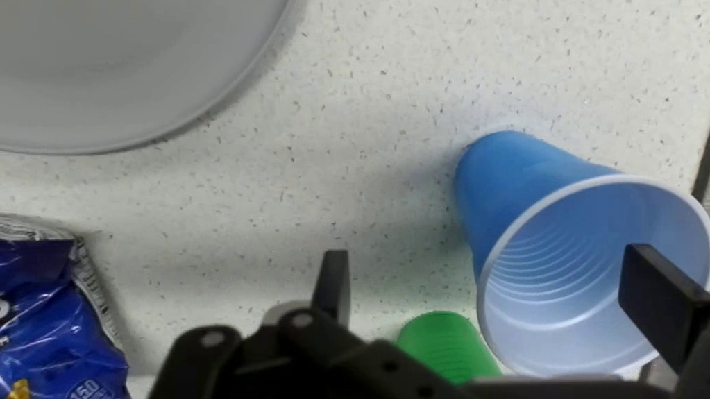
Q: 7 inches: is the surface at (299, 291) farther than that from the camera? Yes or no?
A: Yes.
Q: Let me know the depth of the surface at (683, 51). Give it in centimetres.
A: Maybe 26.3 centimetres.
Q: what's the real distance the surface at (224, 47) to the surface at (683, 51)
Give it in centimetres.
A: Around 23.8 centimetres, point to point.
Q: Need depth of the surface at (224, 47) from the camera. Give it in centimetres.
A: That's 25.3 centimetres.
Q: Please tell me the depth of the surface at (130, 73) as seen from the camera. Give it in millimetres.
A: 258 millimetres or so.
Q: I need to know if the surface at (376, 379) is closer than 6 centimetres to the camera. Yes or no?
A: No.
